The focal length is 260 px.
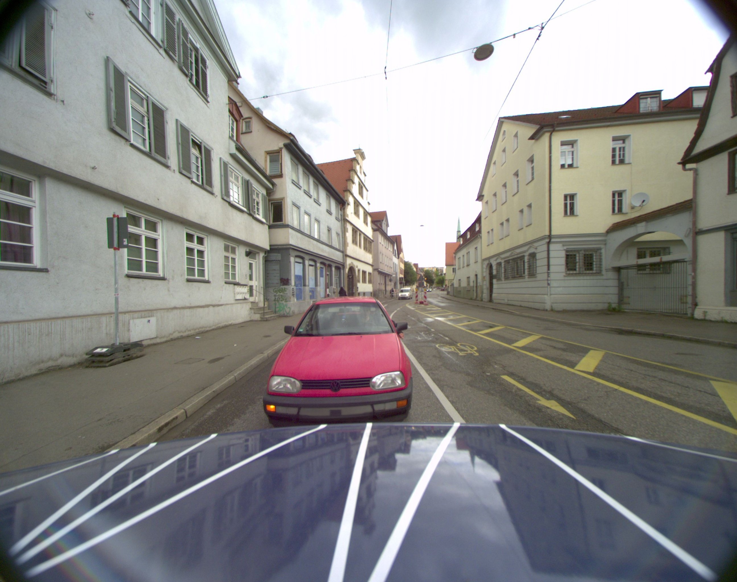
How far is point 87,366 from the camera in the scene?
4.84m

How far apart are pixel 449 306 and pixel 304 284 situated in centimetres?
1261

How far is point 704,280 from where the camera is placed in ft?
33.7

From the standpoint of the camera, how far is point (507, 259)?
2114 cm

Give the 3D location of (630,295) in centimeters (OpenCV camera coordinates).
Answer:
(1513, 7, 1501)

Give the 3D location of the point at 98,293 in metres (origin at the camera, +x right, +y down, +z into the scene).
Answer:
(-5.77, -0.02, 5.50)

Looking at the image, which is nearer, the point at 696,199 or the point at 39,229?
the point at 39,229

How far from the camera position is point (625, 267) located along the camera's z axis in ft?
46.4

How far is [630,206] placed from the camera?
48.2 ft

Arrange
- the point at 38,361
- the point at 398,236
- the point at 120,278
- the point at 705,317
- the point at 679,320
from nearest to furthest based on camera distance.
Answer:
the point at 38,361 → the point at 120,278 → the point at 705,317 → the point at 679,320 → the point at 398,236

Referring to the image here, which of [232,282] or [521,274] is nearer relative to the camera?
[232,282]

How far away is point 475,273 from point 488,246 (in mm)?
5701

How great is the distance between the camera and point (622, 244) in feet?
46.3

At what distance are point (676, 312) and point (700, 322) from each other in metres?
5.02

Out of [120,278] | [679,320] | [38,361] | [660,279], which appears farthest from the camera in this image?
[660,279]

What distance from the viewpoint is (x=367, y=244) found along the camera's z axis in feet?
105

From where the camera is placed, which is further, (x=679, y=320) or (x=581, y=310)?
(x=581, y=310)

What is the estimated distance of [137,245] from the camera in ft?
21.5

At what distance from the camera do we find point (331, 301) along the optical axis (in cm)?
2099

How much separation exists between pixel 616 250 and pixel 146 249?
69.7 feet

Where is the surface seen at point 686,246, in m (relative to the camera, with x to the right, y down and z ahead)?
(13.43, -2.00, 10.98)

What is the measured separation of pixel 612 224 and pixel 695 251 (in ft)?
16.2

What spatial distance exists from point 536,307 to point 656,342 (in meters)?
8.98
